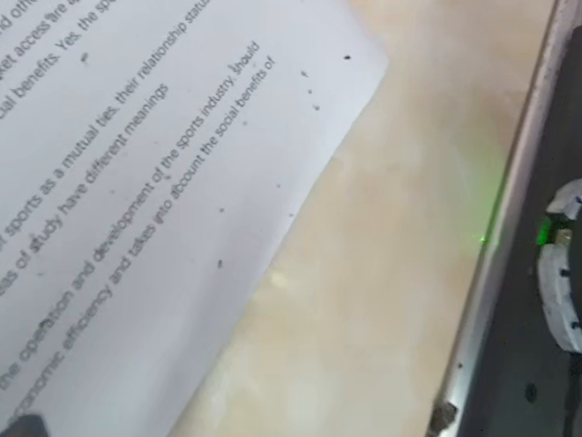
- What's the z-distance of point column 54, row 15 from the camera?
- 145 mm
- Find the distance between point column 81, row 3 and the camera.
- 148 mm
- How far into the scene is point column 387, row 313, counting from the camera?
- 192 mm
